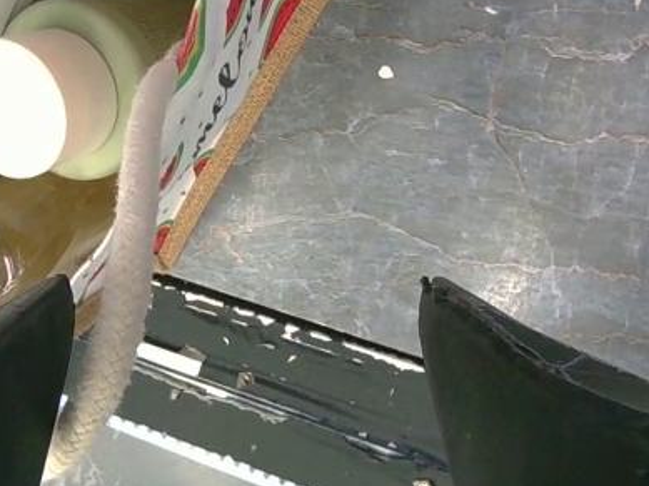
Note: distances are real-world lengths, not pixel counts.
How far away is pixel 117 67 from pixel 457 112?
0.171 m

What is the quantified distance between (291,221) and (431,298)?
0.225m

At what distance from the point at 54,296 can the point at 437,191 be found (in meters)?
0.243

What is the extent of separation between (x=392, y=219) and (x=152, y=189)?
0.219 meters

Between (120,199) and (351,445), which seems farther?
(351,445)

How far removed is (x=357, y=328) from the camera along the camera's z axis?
38.2 centimetres

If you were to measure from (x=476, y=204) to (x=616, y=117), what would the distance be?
0.074m

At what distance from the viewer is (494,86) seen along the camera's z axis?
0.318 meters

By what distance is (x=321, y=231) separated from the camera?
0.365 meters

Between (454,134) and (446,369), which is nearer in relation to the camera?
(446,369)

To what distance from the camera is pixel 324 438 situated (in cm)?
41.1

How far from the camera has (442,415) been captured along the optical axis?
140 millimetres

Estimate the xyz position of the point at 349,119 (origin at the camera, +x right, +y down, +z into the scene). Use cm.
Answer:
(1.2, -6.4, 33.9)

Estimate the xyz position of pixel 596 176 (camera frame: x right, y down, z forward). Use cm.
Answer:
(12.8, -3.2, 32.2)

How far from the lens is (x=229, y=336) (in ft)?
1.331

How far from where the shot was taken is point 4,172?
0.212 meters

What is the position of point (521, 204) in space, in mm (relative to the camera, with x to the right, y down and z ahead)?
(97, -19, 335)

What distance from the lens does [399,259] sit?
0.361m

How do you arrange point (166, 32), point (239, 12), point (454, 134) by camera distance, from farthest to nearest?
point (454, 134)
point (166, 32)
point (239, 12)

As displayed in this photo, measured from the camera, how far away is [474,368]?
0.392 feet

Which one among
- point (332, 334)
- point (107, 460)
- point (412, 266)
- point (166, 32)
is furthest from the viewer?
point (107, 460)

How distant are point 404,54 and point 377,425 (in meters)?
0.217
